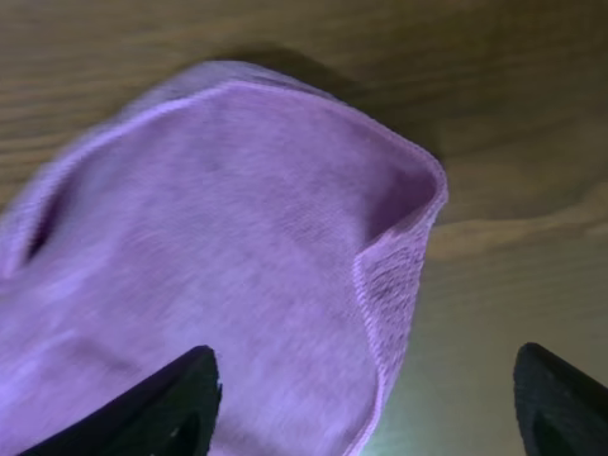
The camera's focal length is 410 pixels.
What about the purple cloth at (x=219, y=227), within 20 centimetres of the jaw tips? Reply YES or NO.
YES
